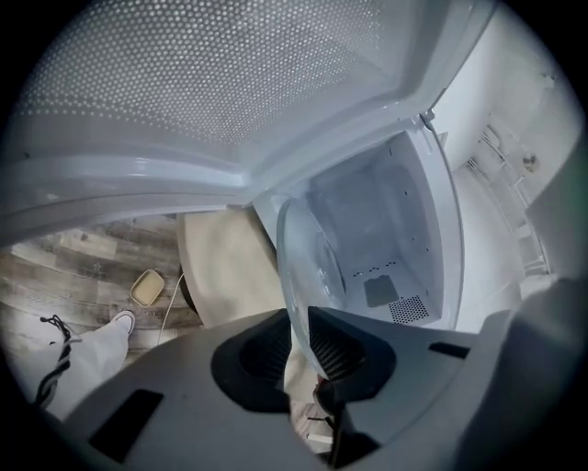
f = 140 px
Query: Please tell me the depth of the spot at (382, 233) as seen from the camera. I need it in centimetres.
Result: About 35.4 centimetres
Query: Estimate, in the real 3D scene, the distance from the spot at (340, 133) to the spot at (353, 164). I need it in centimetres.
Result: About 23.0 centimetres
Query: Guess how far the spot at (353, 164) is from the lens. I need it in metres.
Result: About 0.304 metres
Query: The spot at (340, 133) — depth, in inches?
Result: About 4.4 inches
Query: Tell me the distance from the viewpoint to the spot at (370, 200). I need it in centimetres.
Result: About 34.8 centimetres
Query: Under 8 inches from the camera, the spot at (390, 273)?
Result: No
